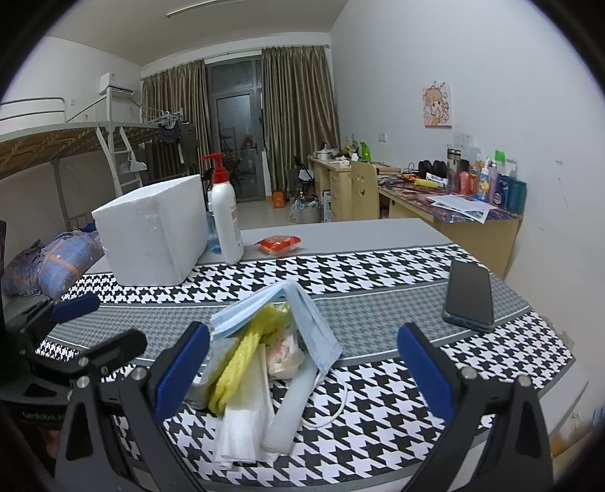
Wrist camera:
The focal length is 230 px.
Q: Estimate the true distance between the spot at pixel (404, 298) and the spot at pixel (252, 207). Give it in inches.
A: about 140.4 inches
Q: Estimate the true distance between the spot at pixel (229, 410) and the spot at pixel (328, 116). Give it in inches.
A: about 156.3 inches
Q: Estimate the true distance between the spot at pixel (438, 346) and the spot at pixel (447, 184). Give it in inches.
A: about 42.3 inches
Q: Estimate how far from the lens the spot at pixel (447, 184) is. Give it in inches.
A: about 38.4 inches
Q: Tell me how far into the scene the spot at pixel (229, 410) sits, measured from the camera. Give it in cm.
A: about 15.0 centimeters
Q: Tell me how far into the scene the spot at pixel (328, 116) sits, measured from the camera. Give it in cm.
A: about 326.2 centimeters
